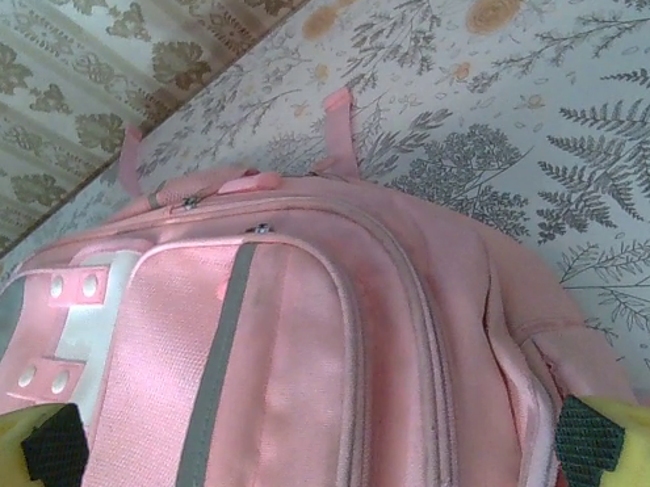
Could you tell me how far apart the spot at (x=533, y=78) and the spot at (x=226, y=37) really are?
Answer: Somewhere around 363mm.
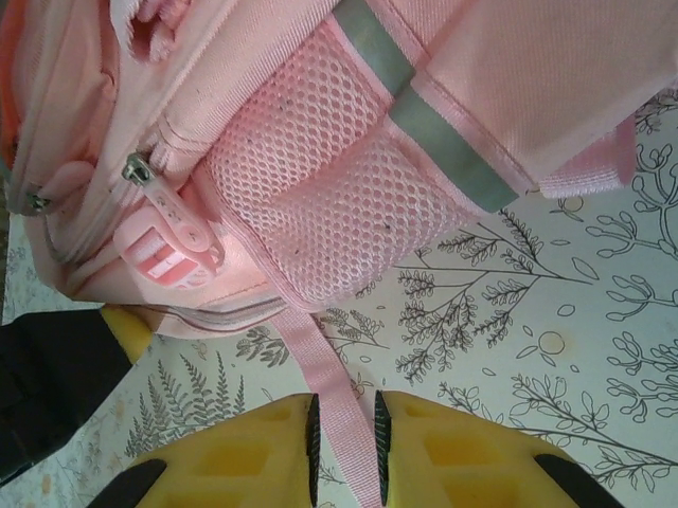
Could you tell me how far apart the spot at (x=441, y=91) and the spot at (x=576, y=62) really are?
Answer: Somewhere around 30mm.
